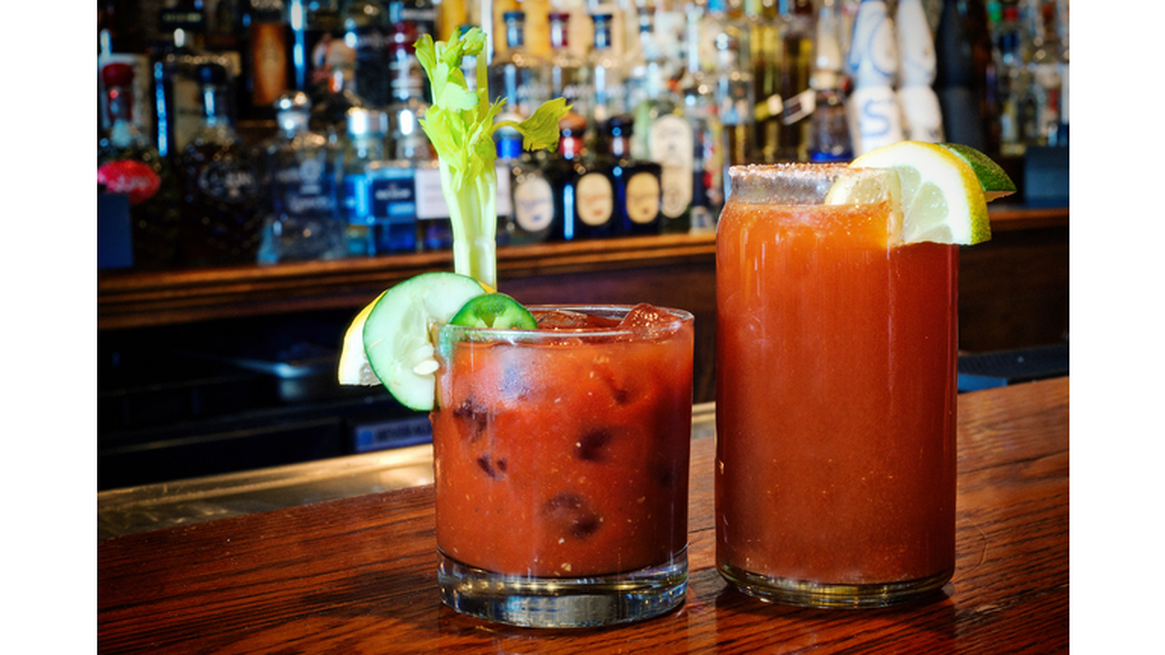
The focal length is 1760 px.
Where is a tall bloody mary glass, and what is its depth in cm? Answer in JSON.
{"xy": [833, 391], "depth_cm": 53.2}
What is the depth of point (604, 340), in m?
0.521
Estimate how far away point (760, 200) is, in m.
0.541
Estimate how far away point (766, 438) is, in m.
0.540
